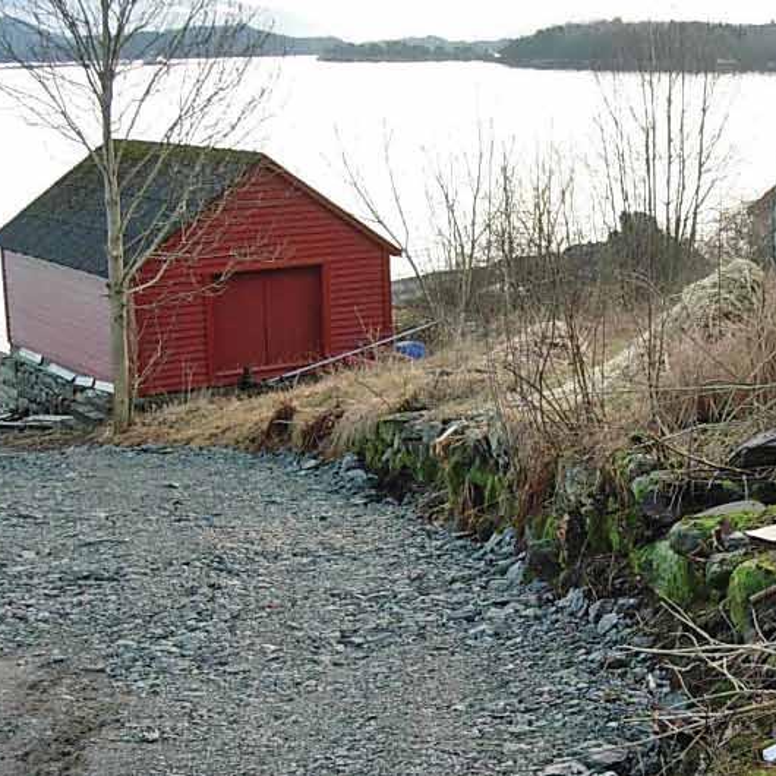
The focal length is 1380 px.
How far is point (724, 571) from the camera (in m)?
8.148
